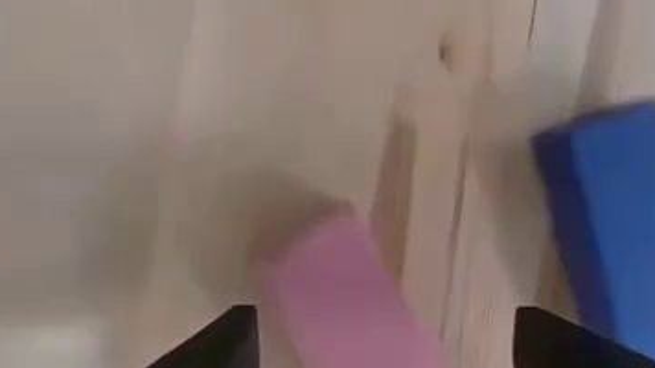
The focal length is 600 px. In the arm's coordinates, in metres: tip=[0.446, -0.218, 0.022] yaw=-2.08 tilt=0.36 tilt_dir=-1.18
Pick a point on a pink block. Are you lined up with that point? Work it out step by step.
Pink block: pixel (341, 311)
Spot straight below the gripper: (389, 319)
Error right in the picture ≈ -0.010 m
Error up in the picture ≈ 0.001 m
Picture right, in the arm's axes = (cos(yaw), sin(yaw)) = (cos(-2.08), sin(-2.08)) = (-0.487, -0.873)
Picture up, in the arm's axes = (-sin(yaw), cos(yaw)) = (0.873, -0.487)
Move = error right × picture right + error up × picture up = -0.010 × (-0.487, -0.873) + 0.001 × (0.873, -0.487) = (0.006, 0.008) m
New position = tip + move = (0.446, -0.218) + (0.006, 0.008) = (0.452, -0.210) m
Length of the move = √(0.006² + 0.008²) = 0.010 m
Lined up (within 0.02 m)? 0.010 < 0.02, so yes
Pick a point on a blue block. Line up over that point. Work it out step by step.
Blue block: pixel (602, 155)
Spot straight below the gripper: (389, 319)
Error right in the picture ≈ 0.046 m
Error up in the picture ≈ 0.033 m
Picture right, in the arm's axes = (cos(yaw), sin(yaw)) = (cos(-2.08), sin(-2.08)) = (-0.487, -0.873)
Picture up, in the arm's axes = (-sin(yaw), cos(yaw)) = (0.873, -0.487)
Move = error right × picture right + error up × picture up = 0.046 × (-0.487, -0.873) + 0.033 × (0.873, -0.487) = (0.006, -0.056) m
New position = tip + move = (0.446, -0.218) + (0.006, -0.056) = (0.452, -0.274) m
Length of the move = √(0.006² + (-0.056)²) = 0.056 m
Lined up already (within 0.02 m)? 0.056 ≥ 0.02, so no
